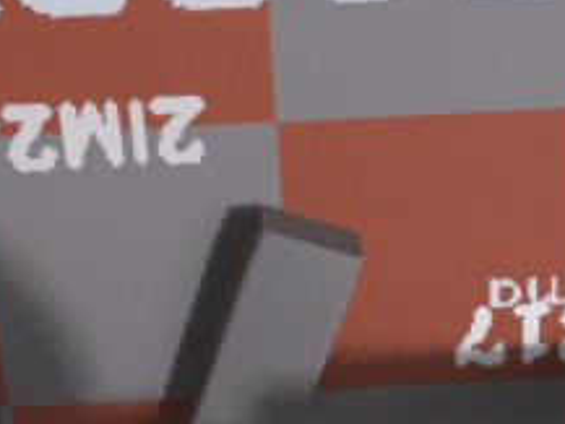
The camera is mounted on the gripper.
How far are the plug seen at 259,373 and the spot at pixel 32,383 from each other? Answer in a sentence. The 3D distance between the plug seen at 259,373 and the spot at pixel 32,383 comes to 3.5 centimeters.
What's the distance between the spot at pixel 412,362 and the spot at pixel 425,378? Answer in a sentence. distance from the spot at pixel 412,362 to the spot at pixel 425,378 is roughly 0.3 centimeters
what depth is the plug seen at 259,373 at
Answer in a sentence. In this image, the depth of the plug seen at 259,373 is roughly 12.3 centimeters.
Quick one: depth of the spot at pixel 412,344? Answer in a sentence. Looking through the camera, the spot at pixel 412,344 is about 13.2 centimeters away.
